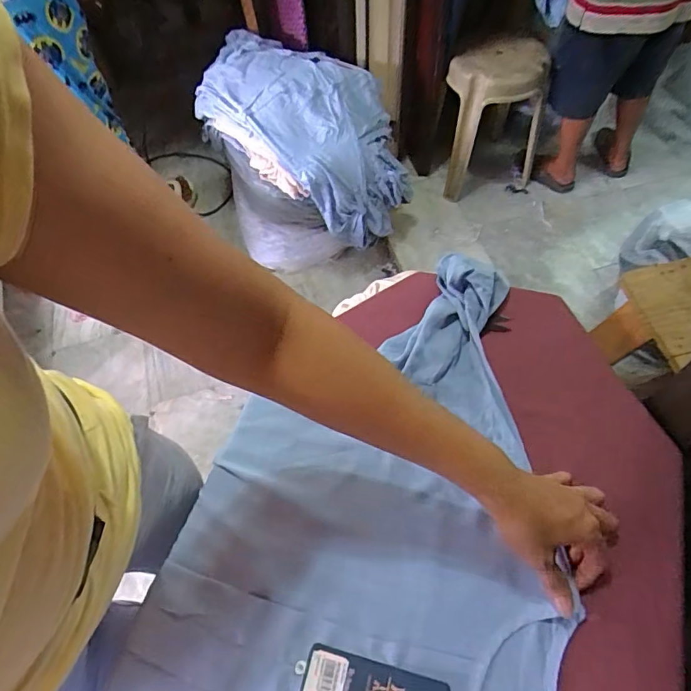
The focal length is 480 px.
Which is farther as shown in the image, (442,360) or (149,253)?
(442,360)

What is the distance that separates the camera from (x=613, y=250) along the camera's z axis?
1.639 metres

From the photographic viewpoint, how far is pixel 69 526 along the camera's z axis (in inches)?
13.49

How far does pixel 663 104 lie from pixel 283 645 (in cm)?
228.8

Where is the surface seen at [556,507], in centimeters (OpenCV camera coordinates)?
(17.1, 13.1, 39.3)

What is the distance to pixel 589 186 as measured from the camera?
1.815 metres

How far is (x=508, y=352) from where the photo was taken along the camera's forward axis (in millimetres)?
571

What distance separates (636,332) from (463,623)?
2.890 ft

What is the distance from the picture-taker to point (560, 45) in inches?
57.88

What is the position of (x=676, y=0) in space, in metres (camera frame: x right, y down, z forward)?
(0.857, -0.892, 1.254)

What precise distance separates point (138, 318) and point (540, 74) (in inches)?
68.04

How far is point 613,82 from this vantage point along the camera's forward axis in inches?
58.06

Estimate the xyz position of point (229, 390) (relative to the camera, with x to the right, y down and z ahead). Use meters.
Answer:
(-0.363, 0.142, 1.515)

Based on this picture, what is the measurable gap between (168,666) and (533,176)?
1.896m

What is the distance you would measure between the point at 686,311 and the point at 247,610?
93.1cm

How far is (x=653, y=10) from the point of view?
1264mm

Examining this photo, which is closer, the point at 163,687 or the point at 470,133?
the point at 163,687

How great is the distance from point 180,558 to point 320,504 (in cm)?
15.0

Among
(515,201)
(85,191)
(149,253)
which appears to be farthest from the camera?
(515,201)

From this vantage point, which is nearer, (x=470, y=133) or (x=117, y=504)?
(x=117, y=504)

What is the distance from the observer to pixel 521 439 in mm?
499

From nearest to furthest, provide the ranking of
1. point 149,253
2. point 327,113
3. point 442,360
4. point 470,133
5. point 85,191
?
1. point 85,191
2. point 149,253
3. point 442,360
4. point 327,113
5. point 470,133

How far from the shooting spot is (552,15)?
1427 mm
